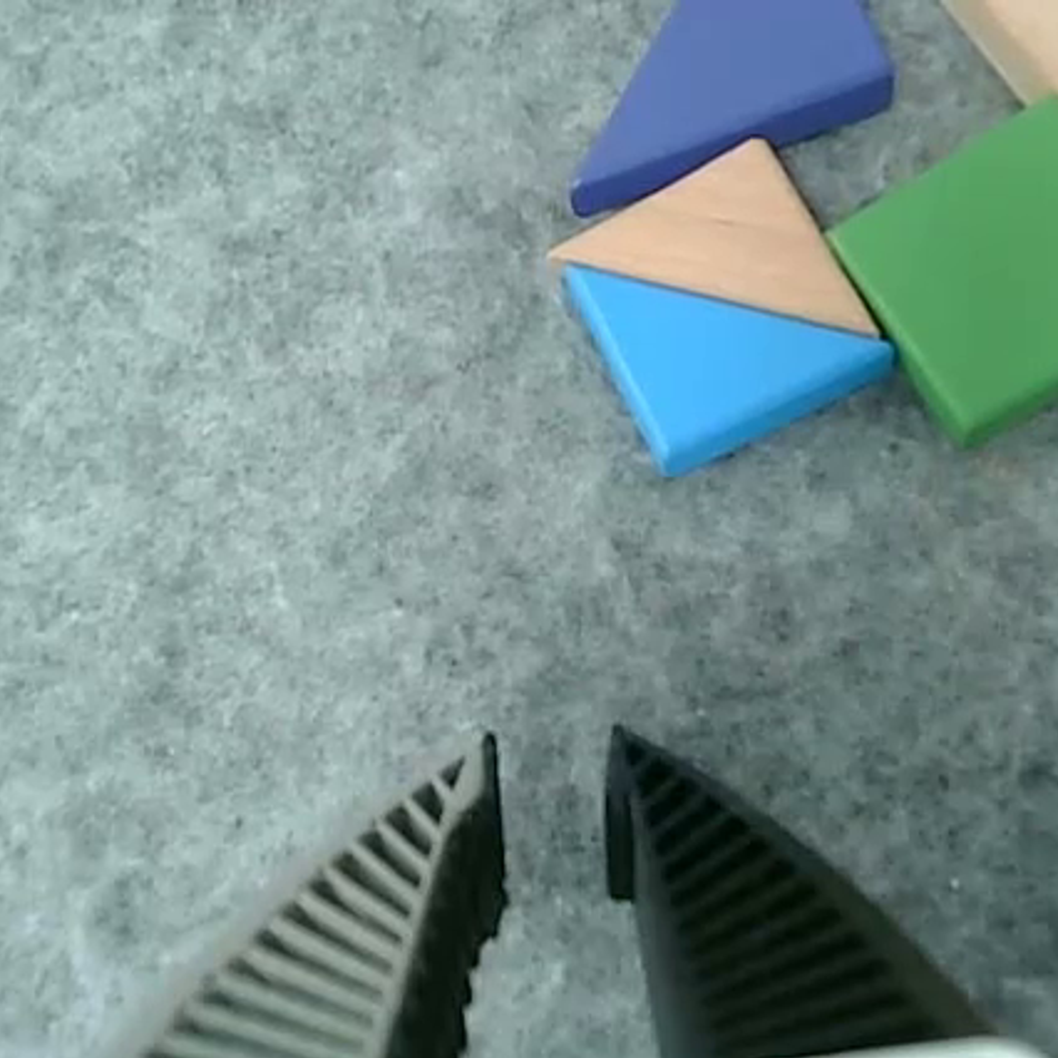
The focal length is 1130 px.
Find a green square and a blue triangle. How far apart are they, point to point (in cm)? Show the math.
Green square: at (1017, 271), depth ≈ 14.5 cm
Blue triangle: at (714, 373), depth ≈ 15.0 cm
Gap across the image ≈ 4.0 cm
Depth gap = 15.0 - 14.5 = 0.5 cm
Total distance = √(gap across the image² + depth gap²) = √(4.0² + 0.5²) = 4.0 cm
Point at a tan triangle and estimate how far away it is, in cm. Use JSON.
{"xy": [728, 234], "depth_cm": 15.4}
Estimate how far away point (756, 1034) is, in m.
0.084
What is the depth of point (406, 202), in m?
0.174
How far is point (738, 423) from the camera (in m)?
0.149
